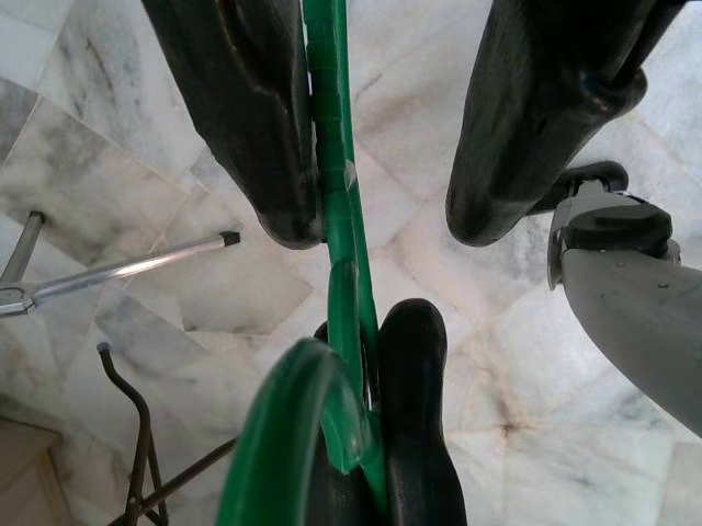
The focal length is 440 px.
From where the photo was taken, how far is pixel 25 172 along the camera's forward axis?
2.933 ft

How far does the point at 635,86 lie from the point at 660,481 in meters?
1.096

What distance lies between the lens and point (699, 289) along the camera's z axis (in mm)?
239

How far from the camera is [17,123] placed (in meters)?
0.849

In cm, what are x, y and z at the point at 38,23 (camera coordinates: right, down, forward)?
(-54.8, -44.0, 75.5)

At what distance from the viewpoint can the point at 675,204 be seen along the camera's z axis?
2.157 ft

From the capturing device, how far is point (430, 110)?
679 mm

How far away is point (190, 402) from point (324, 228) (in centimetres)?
108.9

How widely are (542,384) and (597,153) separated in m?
0.437

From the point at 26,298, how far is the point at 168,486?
41.4 centimetres

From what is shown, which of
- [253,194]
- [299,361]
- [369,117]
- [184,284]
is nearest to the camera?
[299,361]

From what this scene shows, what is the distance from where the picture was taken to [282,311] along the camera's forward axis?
35.20 inches

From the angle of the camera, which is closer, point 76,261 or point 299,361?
point 299,361

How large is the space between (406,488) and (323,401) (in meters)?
0.040

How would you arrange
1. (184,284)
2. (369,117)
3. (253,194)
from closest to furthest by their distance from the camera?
(253,194)
(369,117)
(184,284)

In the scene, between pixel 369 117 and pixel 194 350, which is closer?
pixel 369 117

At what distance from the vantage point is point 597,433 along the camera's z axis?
2.811ft

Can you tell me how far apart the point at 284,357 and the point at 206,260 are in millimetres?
871

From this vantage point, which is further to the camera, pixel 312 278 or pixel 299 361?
pixel 312 278

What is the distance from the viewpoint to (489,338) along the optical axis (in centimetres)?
81.7

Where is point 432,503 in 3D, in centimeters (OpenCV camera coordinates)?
(1.6, 4.4, 8.2)

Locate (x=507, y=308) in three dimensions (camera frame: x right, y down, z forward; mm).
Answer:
(282, 63, 783)

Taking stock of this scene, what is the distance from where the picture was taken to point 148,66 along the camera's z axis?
2.440 ft
